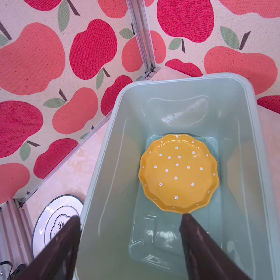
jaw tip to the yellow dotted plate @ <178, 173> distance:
33.7 centimetres
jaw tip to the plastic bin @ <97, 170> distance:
19.1 centimetres
